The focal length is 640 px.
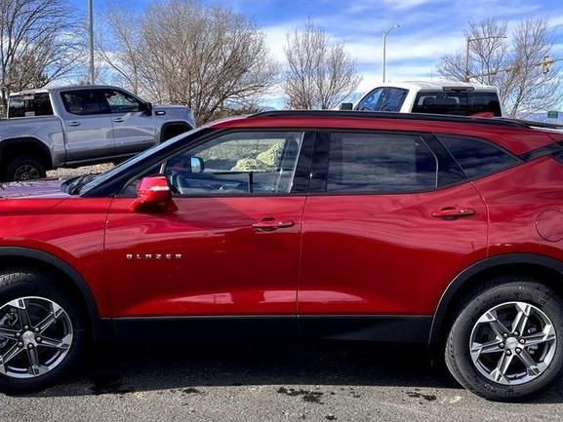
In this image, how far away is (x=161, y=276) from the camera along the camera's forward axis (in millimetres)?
3689

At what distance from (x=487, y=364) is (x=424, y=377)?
0.50 m

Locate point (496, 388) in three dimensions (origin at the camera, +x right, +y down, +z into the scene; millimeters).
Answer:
(1284, 1066, 3840)

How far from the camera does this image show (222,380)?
160 inches

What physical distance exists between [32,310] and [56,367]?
0.38 m

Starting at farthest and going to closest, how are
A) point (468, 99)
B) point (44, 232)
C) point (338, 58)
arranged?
point (338, 58) > point (468, 99) > point (44, 232)

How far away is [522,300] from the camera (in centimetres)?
381

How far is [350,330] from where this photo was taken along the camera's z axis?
382 centimetres

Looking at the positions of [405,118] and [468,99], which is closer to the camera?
[405,118]

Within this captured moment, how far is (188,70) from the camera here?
27.3 meters

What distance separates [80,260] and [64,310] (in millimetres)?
330

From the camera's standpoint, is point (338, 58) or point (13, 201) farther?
point (338, 58)

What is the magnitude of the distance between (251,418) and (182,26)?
25.4 m

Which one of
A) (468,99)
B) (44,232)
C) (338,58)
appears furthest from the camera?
(338,58)

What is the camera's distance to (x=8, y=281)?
362 centimetres

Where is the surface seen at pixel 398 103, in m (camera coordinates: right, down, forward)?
(1.72, -1.58, 9.59)

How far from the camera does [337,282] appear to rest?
378cm

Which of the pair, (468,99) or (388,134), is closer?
(388,134)

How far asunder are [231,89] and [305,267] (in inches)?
997

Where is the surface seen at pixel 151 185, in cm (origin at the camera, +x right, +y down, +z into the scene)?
(-74, -14, 360)

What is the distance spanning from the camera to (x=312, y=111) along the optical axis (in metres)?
4.14

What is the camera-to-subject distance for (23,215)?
3.65 metres

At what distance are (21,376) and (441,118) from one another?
9.94 feet
